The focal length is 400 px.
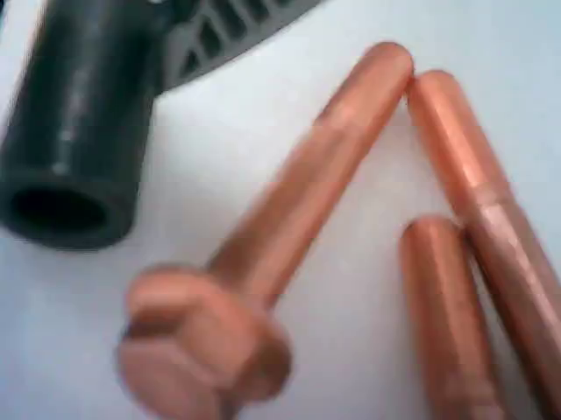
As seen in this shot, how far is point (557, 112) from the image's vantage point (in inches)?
5.01

